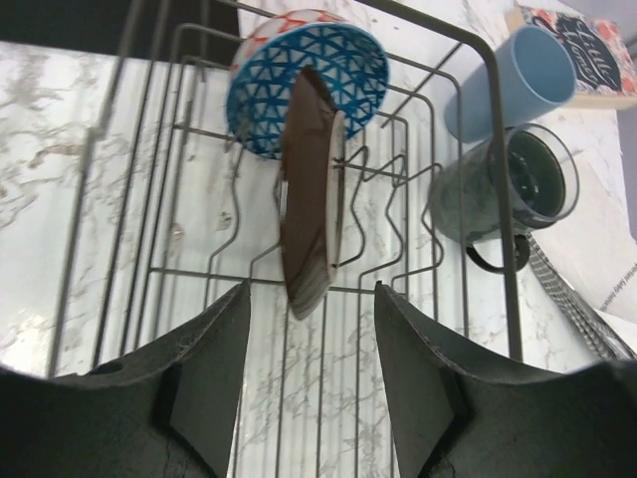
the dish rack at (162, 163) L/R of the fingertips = left
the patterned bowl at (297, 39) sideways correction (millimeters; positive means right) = -9
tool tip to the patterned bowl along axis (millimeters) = 161
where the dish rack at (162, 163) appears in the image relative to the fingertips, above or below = above
